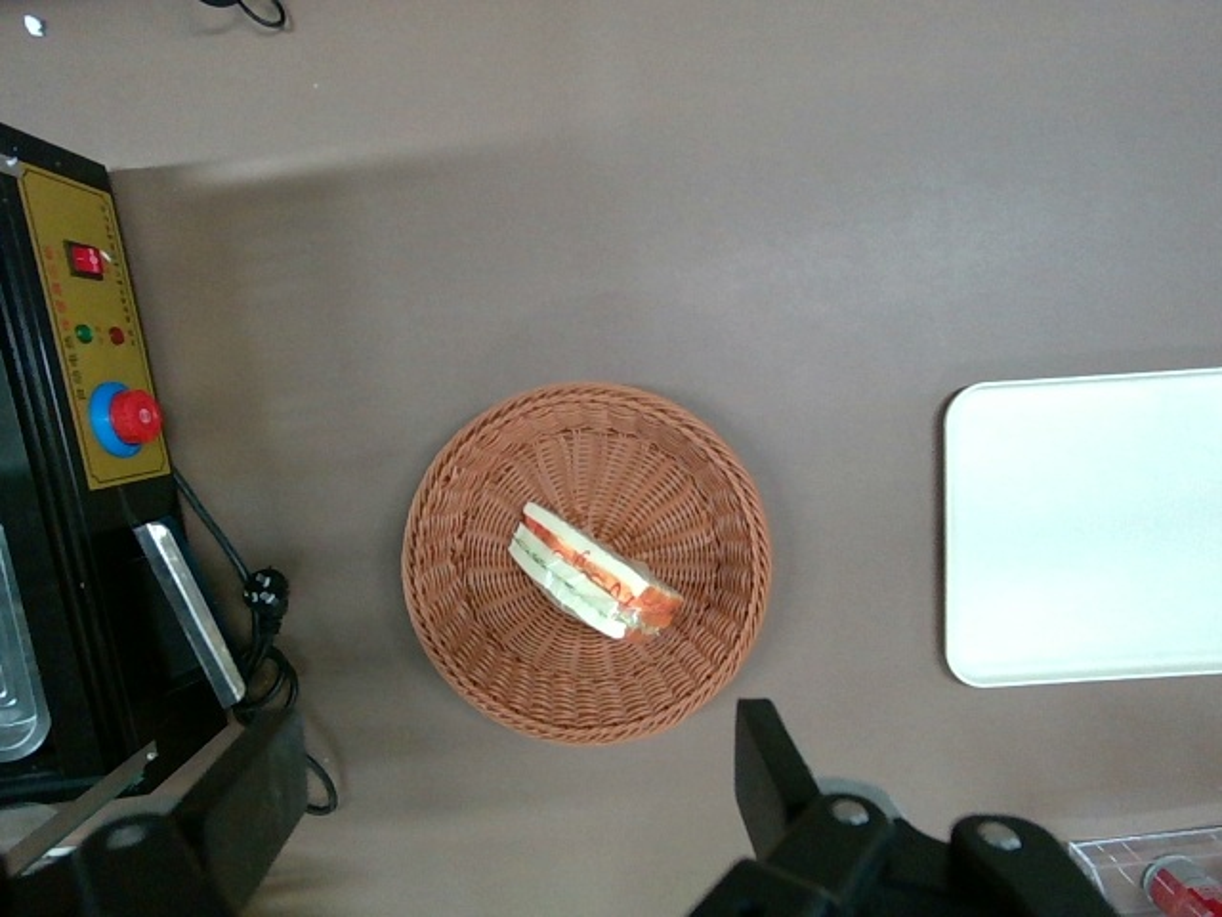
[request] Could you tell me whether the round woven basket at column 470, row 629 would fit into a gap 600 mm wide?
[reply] Yes.
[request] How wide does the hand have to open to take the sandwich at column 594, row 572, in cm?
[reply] 5 cm.
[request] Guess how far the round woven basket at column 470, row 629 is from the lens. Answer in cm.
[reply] 62 cm.
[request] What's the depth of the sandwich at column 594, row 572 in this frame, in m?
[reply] 0.54 m.
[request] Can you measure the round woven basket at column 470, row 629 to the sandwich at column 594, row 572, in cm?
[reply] 15 cm.
